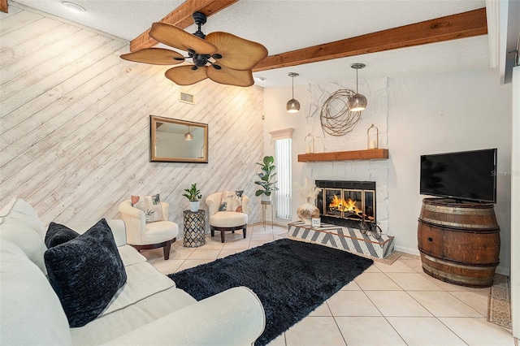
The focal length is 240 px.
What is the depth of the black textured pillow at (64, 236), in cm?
149.3
